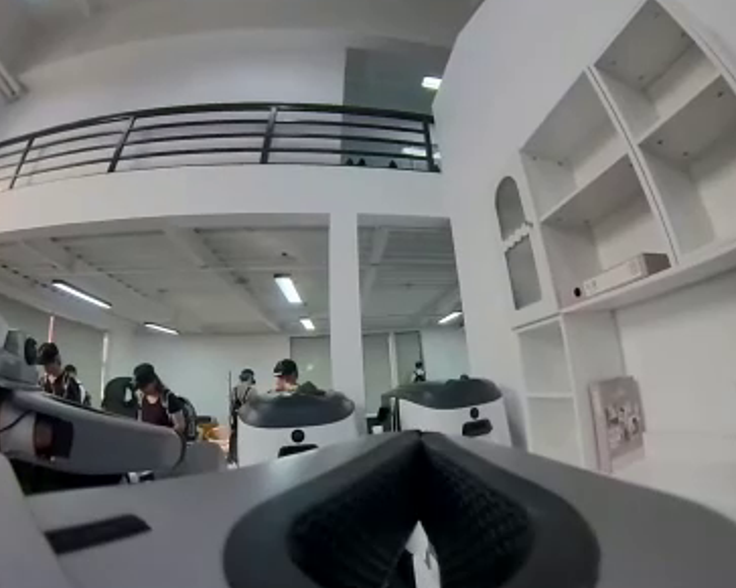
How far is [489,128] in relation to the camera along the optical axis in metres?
1.696

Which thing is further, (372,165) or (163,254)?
(163,254)

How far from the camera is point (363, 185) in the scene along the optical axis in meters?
2.480

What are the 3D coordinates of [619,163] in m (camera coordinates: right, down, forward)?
(0.635, -0.344, 0.587)

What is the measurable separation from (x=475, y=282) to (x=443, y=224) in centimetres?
79.4

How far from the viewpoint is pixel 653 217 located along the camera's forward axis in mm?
671

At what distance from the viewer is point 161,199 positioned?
7.426 feet

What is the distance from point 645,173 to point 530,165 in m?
0.542

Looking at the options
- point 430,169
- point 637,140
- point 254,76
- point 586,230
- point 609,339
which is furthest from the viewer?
point 254,76

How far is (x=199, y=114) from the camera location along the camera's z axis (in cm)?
273.0

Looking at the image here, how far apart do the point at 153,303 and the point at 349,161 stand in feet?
16.069

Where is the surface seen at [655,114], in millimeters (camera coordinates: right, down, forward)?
(837, -550, 585)

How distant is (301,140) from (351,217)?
1.110 m

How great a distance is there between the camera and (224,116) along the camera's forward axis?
277.4cm

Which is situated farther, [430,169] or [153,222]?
[430,169]

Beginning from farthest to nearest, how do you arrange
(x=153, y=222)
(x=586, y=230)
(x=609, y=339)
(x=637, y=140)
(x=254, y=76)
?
(x=254, y=76), (x=153, y=222), (x=586, y=230), (x=609, y=339), (x=637, y=140)

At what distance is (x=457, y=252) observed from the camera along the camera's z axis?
7.719 ft

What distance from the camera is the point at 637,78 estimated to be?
1.918ft

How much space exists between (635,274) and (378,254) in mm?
2945

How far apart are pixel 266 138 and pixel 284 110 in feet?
1.279

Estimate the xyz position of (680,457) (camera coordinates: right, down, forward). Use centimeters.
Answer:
(88.2, 49.9, 55.0)

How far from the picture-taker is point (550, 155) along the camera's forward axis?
100.9 centimetres

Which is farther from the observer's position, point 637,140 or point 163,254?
point 163,254
